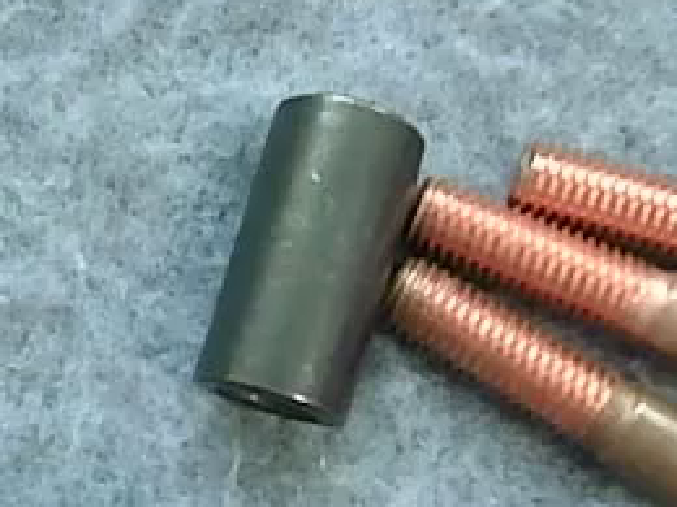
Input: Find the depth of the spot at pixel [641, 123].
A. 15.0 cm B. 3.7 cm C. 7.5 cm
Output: A
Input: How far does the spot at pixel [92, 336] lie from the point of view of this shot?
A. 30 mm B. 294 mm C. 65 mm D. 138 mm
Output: D
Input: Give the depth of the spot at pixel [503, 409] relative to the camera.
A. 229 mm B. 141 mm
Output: B
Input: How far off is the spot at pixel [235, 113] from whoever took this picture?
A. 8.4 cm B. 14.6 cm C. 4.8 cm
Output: B
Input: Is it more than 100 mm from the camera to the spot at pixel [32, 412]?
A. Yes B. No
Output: A
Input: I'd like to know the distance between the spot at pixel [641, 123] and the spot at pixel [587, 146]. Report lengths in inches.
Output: 0.3 in
